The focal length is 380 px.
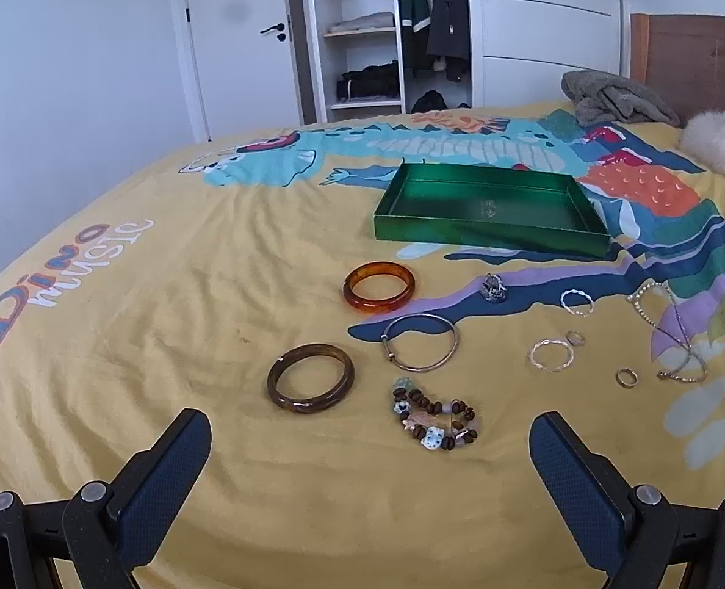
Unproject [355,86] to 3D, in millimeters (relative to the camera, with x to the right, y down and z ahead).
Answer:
(-40, -1043, 1682)

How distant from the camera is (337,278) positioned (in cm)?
42.1

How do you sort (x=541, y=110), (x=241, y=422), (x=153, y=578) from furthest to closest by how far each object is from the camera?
(x=541, y=110)
(x=241, y=422)
(x=153, y=578)

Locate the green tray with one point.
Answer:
(490,237)

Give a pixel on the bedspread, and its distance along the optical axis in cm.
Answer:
(130, 313), 39.3 cm

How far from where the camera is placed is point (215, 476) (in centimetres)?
23.4

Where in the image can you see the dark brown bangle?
[310,378]

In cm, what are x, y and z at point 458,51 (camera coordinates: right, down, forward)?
(41.7, -108.2, 138.1)

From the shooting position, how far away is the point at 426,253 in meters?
0.434

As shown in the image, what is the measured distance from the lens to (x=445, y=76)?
5.525 feet

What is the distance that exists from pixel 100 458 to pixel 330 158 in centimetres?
71.1

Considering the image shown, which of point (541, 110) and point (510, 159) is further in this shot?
point (541, 110)

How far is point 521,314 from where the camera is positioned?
339mm

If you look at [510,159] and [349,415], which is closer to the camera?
[349,415]

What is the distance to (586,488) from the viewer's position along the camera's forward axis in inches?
2.64

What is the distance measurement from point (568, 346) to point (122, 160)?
2.290 metres

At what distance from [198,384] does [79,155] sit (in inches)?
75.39

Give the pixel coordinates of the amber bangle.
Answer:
(379, 285)

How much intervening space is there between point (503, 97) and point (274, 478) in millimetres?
1726

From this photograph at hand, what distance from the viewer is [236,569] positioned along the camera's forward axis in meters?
0.177

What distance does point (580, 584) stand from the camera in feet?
0.476
